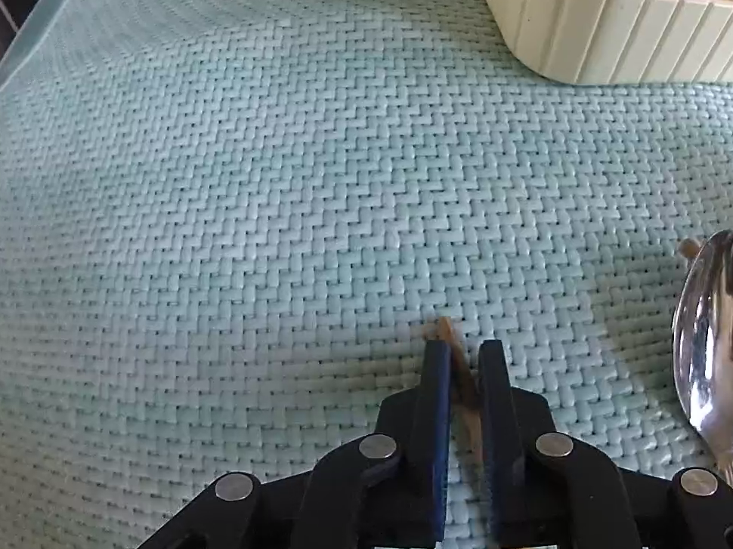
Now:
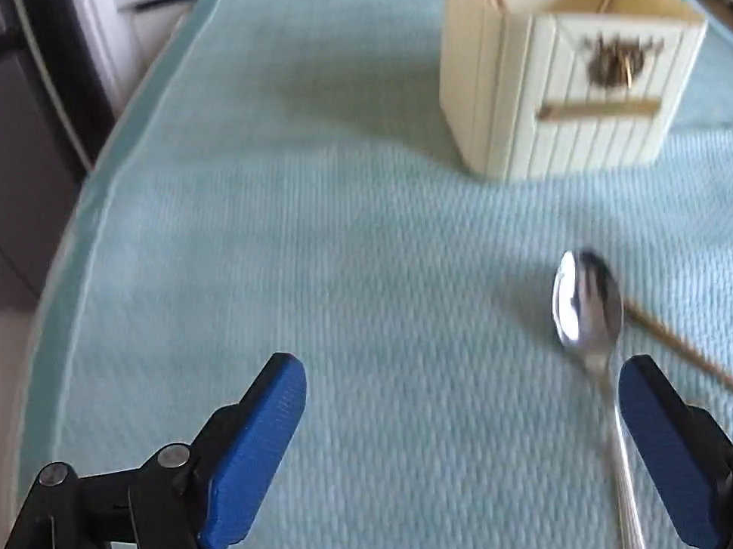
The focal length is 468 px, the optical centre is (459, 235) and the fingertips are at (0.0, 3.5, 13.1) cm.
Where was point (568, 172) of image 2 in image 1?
[673, 77]
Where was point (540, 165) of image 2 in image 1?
[638, 58]
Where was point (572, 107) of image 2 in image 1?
out of view
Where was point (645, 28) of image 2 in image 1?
out of view
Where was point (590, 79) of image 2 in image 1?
out of view
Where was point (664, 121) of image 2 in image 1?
out of view
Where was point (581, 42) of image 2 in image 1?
out of view
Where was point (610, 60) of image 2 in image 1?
out of view
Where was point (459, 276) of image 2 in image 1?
[503, 249]
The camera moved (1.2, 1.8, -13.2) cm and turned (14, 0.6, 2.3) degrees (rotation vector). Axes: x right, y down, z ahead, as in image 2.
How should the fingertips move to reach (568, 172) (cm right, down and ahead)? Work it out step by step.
In image 1: (673, 77)
Lens distortion: too large to triangulate
Estimated depth ≈ 32.2 cm
Right of the camera ≈ 7.7 cm
Down from the camera ≈ -4.5 cm
Offset = (right, down, depth) - fingertips = (7.7, -4.5, 32.2) - (0.0, 3.5, 13.1) = (7.7, -8.0, 19.1) cm
Would the fingertips close on that exact spot? no
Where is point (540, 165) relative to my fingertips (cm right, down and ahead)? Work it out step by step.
In image 1: (638, 58)
Lens distortion: too large to triangulate
Estimated depth ≈ 30.9 cm
Right of the camera ≈ 5.4 cm
Down from the camera ≈ -4.8 cm
Offset = (right, down, depth) - fingertips = (5.4, -4.8, 30.9) - (0.0, 3.5, 13.1) = (5.4, -8.3, 17.8) cm
Would the fingertips close on that exact spot? no
